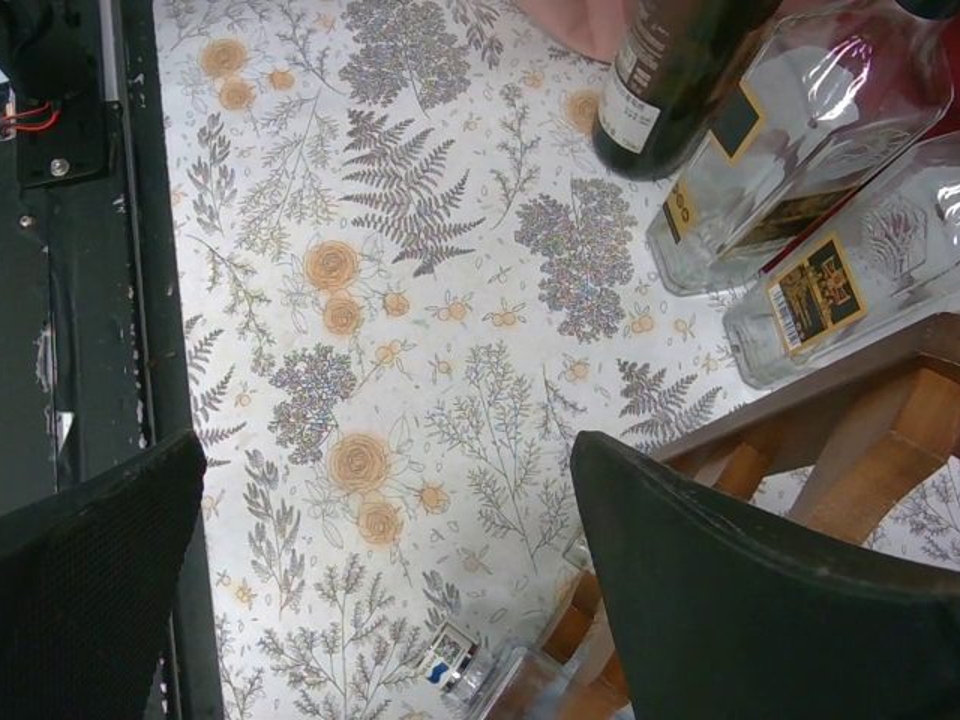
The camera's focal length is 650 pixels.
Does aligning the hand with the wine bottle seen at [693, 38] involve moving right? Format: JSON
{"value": true}
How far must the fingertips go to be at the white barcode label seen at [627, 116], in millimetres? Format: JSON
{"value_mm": 366}
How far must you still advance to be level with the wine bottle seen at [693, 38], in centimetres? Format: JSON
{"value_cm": 28.9}
